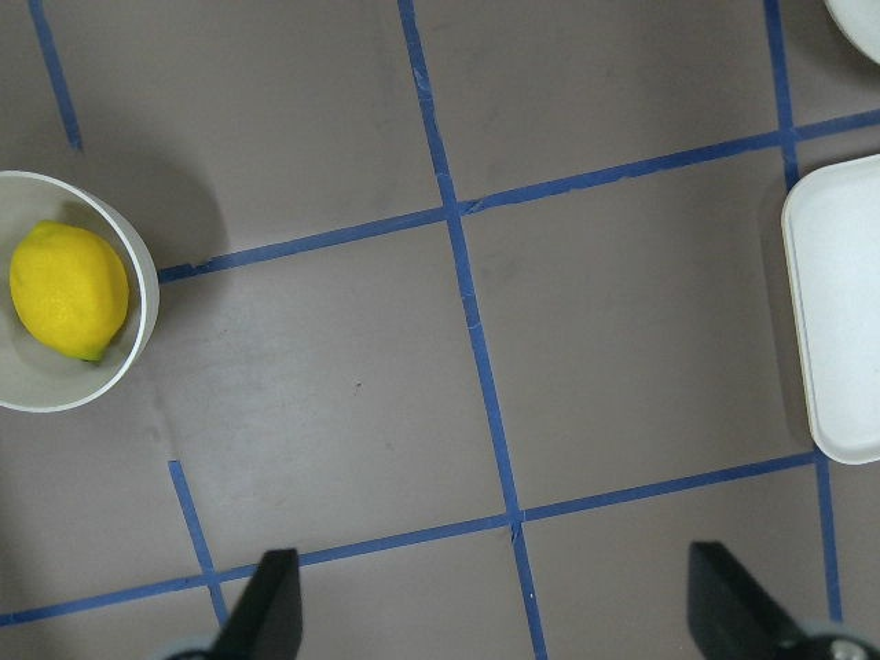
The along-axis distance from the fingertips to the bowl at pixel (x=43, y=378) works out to 0.271m.
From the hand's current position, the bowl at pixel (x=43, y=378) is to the left.
